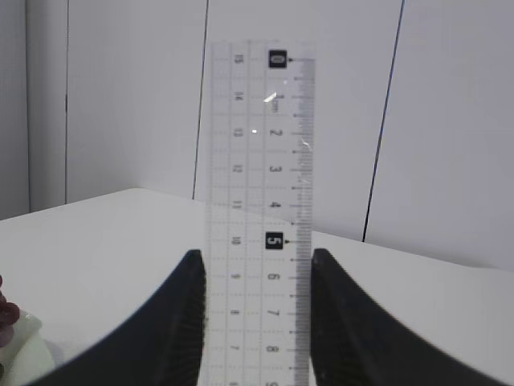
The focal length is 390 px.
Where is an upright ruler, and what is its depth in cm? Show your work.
Location: (259, 208)
Edges: (205, 212), (311, 214)
Apparent size = sqrt((311 - 205)^2 + (214 - 212)^2) = 106 px
True size: about 3.1 cm
Depth = focal length * true size / apparent size = 390 * 3.1 / 106 = 11.4 cm
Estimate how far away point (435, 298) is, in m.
0.561
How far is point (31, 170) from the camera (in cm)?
116.5
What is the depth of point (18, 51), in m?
1.057
